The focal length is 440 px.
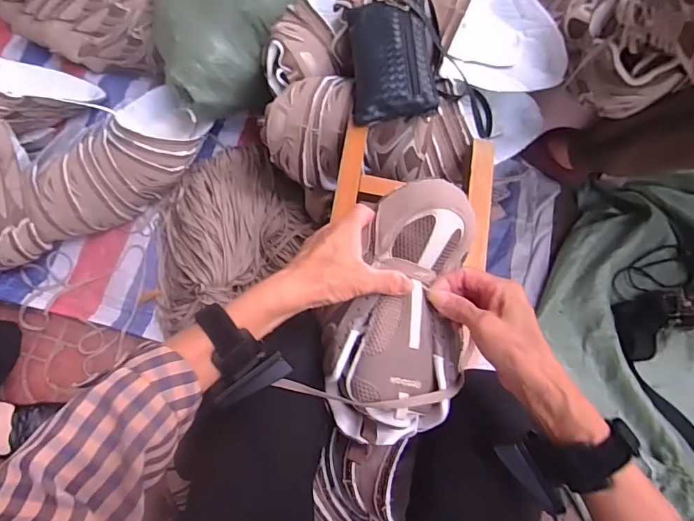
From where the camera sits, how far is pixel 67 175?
2.545 feet

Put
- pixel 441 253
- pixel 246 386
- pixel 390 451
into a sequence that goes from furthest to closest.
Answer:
pixel 390 451 > pixel 441 253 > pixel 246 386

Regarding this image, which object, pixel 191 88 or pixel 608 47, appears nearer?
pixel 608 47

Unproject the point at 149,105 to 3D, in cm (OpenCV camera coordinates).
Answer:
(-43.1, -33.6, 92.2)

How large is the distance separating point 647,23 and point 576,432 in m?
0.56

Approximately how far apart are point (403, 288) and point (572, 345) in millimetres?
713

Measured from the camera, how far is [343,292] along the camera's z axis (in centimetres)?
36.9

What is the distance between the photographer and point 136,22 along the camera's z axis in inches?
36.61

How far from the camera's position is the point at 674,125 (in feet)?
2.41

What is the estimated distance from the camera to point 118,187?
823 millimetres

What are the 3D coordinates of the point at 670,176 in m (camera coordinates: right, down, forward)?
(0.706, -0.184, 1.037)

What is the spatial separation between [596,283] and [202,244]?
79.2 centimetres

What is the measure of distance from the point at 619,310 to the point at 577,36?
1.854 ft

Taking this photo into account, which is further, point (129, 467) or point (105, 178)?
point (105, 178)

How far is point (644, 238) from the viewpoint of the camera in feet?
3.14

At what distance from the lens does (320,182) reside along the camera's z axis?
75.9cm

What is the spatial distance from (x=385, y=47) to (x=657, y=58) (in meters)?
0.38

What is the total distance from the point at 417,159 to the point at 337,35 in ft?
0.88

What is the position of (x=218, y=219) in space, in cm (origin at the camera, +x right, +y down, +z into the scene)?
(-24.8, -7.8, 82.4)

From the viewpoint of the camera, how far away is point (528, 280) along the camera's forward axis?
0.97 m

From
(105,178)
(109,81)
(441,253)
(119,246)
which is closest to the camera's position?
(441,253)

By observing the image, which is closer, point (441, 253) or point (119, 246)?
point (441, 253)

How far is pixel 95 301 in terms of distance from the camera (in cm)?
85.2
